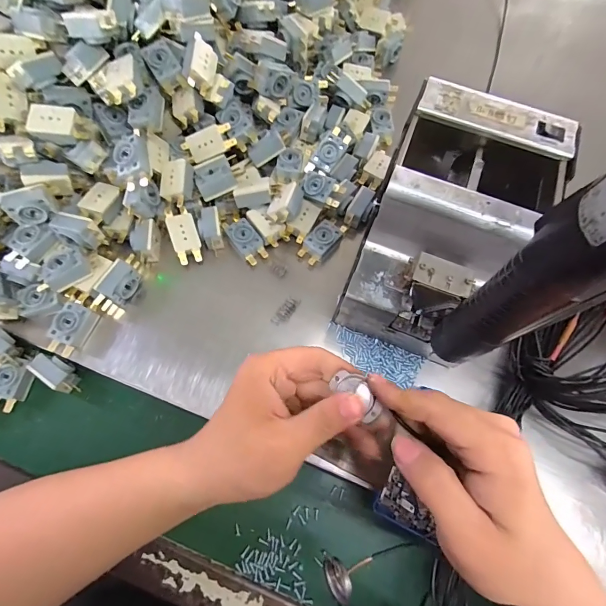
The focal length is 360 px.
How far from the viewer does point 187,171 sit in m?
0.36

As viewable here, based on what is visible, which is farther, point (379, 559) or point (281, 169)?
point (281, 169)

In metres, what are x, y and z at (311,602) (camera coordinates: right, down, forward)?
(0.007, 0.249, 0.300)

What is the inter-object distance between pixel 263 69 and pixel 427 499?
1.296 ft

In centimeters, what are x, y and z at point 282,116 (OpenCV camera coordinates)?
(-2.3, -20.5, 39.7)

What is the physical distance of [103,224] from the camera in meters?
0.36

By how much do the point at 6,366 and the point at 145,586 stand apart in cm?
23.4

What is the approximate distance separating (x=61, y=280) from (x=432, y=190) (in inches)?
13.00

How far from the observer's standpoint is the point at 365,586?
309mm

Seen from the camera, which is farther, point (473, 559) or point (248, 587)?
point (248, 587)

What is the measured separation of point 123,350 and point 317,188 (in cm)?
25.0

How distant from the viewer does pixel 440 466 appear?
186 mm

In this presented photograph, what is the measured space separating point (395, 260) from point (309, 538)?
0.826 feet

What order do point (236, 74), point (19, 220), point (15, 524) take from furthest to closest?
1. point (236, 74)
2. point (19, 220)
3. point (15, 524)

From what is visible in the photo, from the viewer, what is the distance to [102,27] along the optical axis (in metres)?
0.32

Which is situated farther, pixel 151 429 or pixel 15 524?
pixel 151 429

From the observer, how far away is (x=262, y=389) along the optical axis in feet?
0.74

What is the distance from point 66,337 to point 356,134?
1.204ft

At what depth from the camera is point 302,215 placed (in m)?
0.38

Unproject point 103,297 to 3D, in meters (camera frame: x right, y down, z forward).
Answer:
(-0.189, -0.005, 0.343)

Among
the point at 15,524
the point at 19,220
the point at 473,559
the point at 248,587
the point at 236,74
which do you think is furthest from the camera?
the point at 236,74

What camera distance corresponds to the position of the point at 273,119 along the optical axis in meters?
0.39

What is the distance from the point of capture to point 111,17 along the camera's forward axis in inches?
12.73
